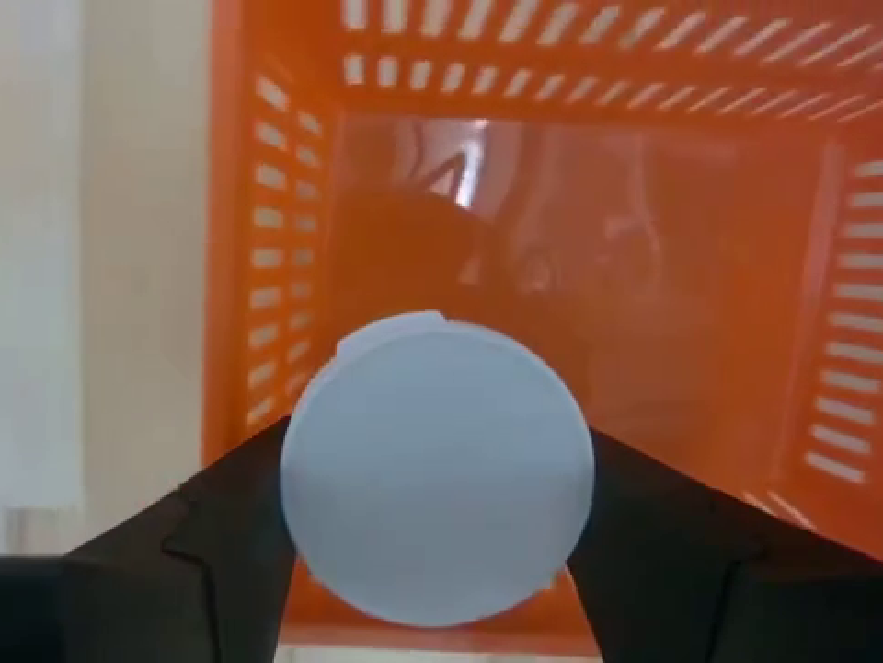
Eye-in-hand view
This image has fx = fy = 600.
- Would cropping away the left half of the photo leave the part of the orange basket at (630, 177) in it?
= yes
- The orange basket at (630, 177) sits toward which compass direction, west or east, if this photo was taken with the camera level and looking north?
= east
